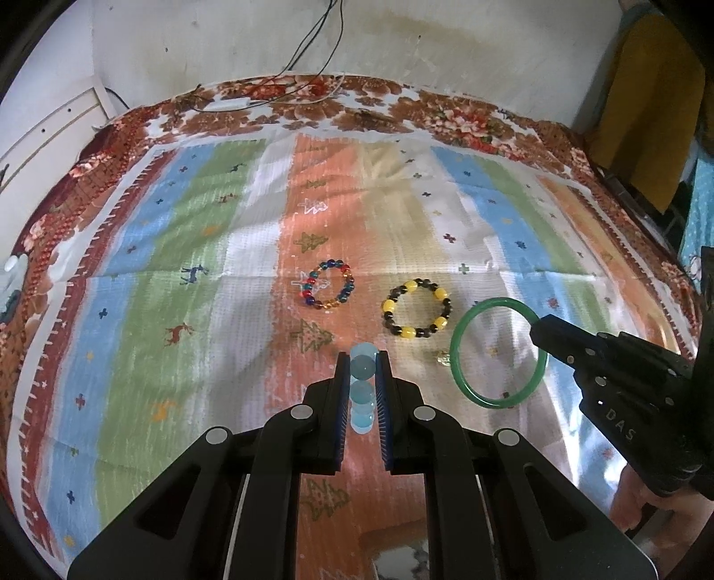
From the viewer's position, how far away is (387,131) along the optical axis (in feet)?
1.942

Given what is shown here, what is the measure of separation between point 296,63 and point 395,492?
1066 mm

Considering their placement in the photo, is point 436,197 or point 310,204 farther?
point 436,197

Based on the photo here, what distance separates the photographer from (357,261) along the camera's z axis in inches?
12.80

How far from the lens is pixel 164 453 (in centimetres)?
15.9

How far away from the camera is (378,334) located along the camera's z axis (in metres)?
0.269

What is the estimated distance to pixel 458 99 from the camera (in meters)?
0.753

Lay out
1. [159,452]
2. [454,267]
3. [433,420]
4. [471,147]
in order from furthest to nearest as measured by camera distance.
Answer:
[471,147] → [454,267] → [159,452] → [433,420]

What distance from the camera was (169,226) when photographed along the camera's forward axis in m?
0.321

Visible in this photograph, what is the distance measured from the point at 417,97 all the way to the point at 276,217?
70.3cm

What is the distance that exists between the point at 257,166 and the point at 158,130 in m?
0.477

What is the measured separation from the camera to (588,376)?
0.097 meters

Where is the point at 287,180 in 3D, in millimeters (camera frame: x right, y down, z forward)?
(-122, -187, 413)

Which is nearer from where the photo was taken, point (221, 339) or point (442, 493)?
point (442, 493)

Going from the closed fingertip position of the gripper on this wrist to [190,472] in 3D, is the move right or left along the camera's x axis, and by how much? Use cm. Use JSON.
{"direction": "left", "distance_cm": 4.1}

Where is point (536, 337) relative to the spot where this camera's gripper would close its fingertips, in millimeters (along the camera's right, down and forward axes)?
(113, -7, 20)

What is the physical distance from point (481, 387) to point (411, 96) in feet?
2.824

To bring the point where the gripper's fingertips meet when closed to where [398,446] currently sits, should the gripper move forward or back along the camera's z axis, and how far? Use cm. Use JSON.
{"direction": "back", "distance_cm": 6.7}

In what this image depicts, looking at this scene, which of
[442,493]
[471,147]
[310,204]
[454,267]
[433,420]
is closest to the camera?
[442,493]

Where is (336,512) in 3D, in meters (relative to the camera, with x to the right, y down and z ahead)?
(-0.020, 0.170, 0.164)

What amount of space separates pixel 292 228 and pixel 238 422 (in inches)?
9.66

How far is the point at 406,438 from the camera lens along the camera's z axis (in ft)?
0.220

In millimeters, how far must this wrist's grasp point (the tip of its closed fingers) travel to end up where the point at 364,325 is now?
144

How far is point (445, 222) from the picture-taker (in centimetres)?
39.1

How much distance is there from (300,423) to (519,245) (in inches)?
17.23

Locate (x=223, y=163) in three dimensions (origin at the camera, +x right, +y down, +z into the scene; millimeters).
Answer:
(-264, -251, 433)
